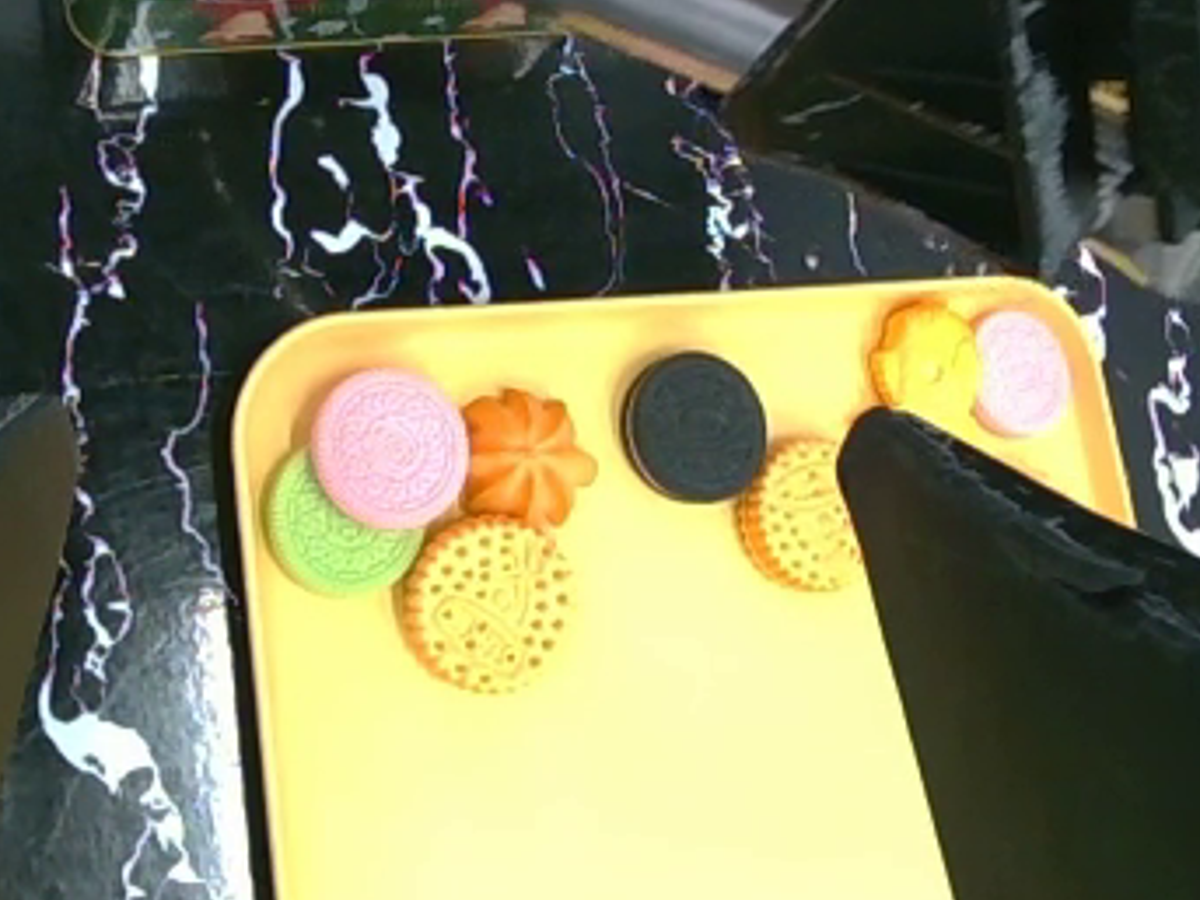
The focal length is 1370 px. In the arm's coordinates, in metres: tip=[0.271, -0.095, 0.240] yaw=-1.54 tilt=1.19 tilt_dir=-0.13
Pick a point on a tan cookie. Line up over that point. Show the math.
Tan cookie: at (491, 579)
Where the gripper would land: (141, 570)
Gap right in the picture ≈ 0.092 m
Gap up in the picture ≈ -0.001 m
Picture right, in the arm's axes = (cos(yaw), sin(yaw)) = (cos(-1.54), sin(-1.54)) = (0.031, -1.000)
Picture up, in the arm's axes = (-sin(yaw), cos(yaw)) = (1.000, 0.031)
Move = gap right · picture right + gap up · picture up = 0.092 · (0.031, -1.000) + (-0.001) · (1.000, 0.031) = (0.002, -0.092) m
Goal = tip + move = (0.271, -0.095) + (0.002, -0.092) = (0.273, -0.187) m
Distance to move = √(0.002² + (-0.092)²) = 0.092 m
Lined up before moving (within 0.02 m)? 0.092 ≥ 0.02, so no
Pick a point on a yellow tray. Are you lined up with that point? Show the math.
Yellow tray: at (648, 870)
Where the gripper would land: (141, 570)
Gap right in the picture ≈ 0.147 m
Gap up in the picture ≈ -0.079 m
Picture right, in the arm's axes = (cos(yaw), sin(yaw)) = (cos(-1.54), sin(-1.54)) = (0.031, -1.000)
Picture up, in the arm's axes = (-sin(yaw), cos(yaw)) = (1.000, 0.031)
Move = gap right · picture right + gap up · picture up = 0.147 · (0.031, -1.000) + (-0.079) · (1.000, 0.031) = (-0.074, -0.149) m
Goal = tip + move = (0.271, -0.095) + (-0.074, -0.149) = (0.197, -0.244) m
Distance to move = √((-0.074)² + (-0.149)²) = 0.166 m
Lined up (within 0.02 m)? 0.166 ≥ 0.02, so no
